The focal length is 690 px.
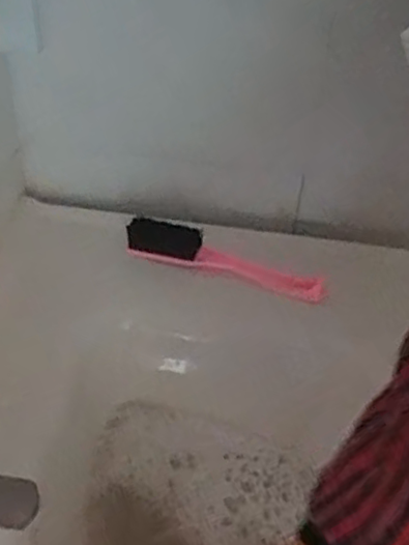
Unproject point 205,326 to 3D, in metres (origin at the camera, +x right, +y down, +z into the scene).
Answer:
(0.001, 0.055, 0.704)

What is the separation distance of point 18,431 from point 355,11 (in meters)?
0.48

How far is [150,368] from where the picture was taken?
686mm

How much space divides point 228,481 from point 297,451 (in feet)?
0.23

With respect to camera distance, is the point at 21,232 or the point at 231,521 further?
the point at 21,232

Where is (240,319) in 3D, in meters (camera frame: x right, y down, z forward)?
(0.037, 0.048, 0.713)

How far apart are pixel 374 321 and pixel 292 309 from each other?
8.9 centimetres

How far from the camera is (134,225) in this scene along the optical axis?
2.309 ft

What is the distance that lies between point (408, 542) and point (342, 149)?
1.342 feet

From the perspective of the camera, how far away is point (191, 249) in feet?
2.28

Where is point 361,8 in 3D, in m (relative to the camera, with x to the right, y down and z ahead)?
(0.137, -0.230, 0.595)

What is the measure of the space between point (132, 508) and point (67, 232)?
0.28m

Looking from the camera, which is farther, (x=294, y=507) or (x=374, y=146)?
(x=374, y=146)

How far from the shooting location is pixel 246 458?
0.65 m

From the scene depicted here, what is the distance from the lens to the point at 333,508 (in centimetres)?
40.4

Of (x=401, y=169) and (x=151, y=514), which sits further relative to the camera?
(x=401, y=169)

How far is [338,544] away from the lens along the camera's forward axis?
1.281 feet

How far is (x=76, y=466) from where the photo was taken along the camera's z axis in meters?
0.63

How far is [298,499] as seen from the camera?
0.63 metres

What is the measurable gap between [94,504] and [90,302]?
0.19 meters

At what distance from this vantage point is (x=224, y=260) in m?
0.71
